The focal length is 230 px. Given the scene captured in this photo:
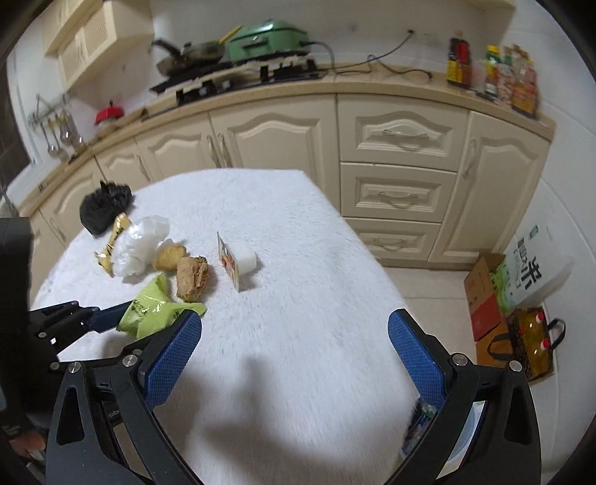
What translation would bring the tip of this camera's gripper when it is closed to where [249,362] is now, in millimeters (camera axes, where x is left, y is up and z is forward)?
(29, -40, 6)

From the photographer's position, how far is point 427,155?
1.890 ft

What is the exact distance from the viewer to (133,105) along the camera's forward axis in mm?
1116

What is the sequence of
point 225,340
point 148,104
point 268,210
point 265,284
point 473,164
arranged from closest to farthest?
point 225,340 < point 265,284 < point 268,210 < point 473,164 < point 148,104

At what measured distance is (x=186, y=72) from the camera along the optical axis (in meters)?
0.637

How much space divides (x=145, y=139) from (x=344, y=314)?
37.91 inches

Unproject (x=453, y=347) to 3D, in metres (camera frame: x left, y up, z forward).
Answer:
(-0.648, -0.412, 0.688)

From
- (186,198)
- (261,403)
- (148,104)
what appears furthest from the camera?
(148,104)

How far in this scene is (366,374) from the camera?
0.120m

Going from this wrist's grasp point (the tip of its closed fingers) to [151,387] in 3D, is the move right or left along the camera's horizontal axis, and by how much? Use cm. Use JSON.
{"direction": "left", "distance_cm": 5.0}

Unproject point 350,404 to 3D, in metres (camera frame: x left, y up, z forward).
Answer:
(-0.035, -0.094, 0.109)

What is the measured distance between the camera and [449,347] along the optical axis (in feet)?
2.268

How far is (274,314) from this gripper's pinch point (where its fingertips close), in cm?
3.4

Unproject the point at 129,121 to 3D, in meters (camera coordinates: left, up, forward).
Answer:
(1.050, 0.797, 1.039)

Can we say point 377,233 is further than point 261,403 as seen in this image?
Yes

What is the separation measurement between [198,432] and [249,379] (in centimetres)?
5.5

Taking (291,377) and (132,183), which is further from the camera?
(132,183)

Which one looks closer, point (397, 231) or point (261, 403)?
point (261, 403)

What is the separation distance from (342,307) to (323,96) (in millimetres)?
589

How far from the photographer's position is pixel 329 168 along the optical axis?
2.302ft

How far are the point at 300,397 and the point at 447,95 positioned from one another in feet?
2.364

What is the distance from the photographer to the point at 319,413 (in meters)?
0.108

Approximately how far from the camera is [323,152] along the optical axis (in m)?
0.664

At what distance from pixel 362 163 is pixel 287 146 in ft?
0.784

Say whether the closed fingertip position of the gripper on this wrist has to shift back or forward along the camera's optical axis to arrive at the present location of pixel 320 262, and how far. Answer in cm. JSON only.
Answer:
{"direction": "forward", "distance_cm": 5.5}

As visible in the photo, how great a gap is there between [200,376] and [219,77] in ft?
2.895

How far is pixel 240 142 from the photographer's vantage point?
0.685m
